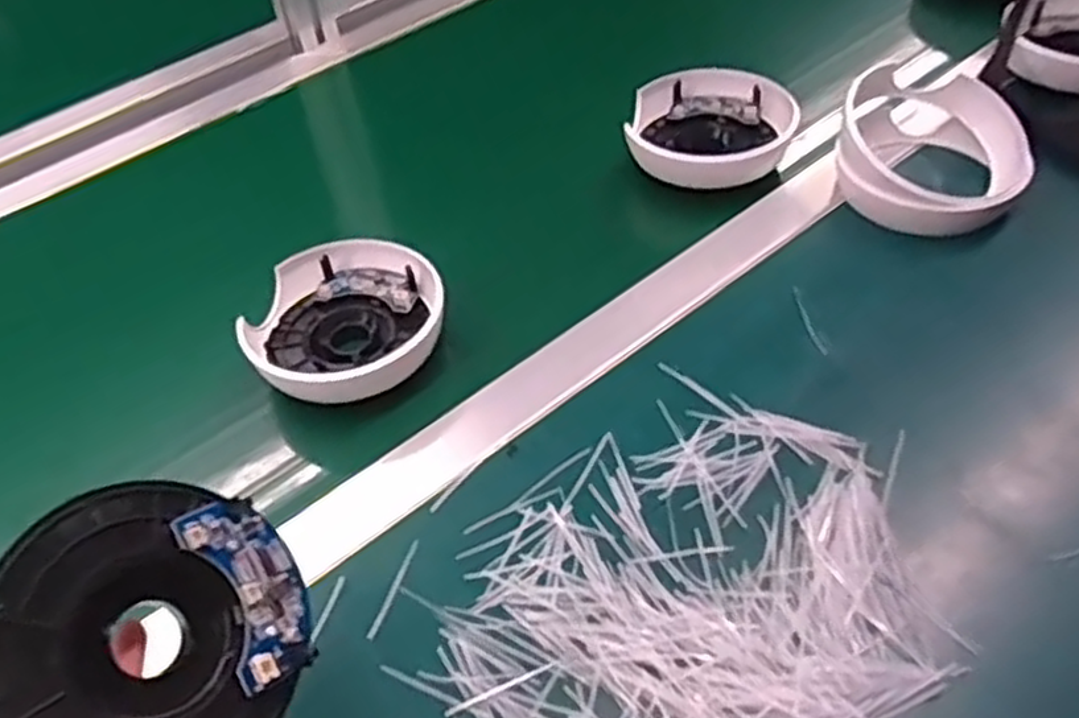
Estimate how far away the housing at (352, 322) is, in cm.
53.1
